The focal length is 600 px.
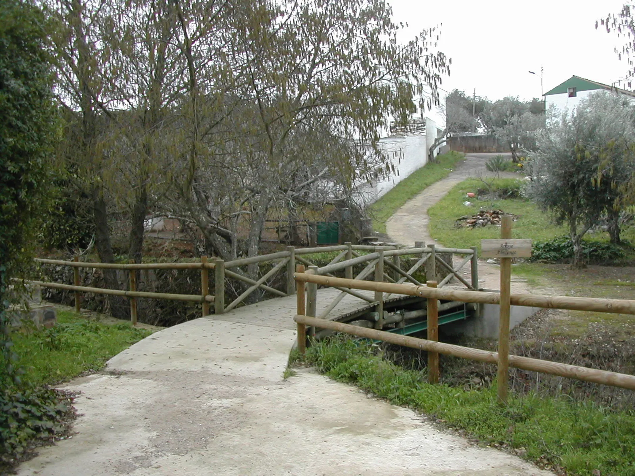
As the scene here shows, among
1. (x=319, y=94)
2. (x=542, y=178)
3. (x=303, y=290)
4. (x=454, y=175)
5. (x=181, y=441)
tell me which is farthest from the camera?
(x=454, y=175)

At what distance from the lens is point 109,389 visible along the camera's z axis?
5.84 m

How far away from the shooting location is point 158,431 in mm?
4695

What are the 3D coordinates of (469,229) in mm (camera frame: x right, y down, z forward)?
(6080, -341, 23969)

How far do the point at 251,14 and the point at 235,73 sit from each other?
108 cm

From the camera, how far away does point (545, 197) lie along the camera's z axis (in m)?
18.5

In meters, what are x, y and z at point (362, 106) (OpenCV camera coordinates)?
(0.68, -1.99, 9.10)

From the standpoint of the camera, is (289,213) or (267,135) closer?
(267,135)

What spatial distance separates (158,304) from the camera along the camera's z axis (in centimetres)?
1393

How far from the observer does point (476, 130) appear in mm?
51906

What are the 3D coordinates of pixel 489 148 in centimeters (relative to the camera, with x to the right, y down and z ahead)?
(1376, -719, 4800)

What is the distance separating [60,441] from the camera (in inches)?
176

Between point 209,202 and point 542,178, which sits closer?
point 209,202

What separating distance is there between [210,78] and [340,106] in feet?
6.76

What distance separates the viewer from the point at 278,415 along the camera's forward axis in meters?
5.05

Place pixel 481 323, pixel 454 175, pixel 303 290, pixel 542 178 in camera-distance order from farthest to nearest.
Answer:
pixel 454 175 > pixel 542 178 > pixel 481 323 > pixel 303 290

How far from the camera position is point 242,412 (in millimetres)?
5113

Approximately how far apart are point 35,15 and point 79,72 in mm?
5572

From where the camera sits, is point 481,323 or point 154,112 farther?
point 481,323

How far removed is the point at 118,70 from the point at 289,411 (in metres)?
6.48

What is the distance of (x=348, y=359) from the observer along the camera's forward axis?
6.41m

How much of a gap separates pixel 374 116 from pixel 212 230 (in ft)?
12.9

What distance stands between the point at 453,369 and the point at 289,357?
447 centimetres
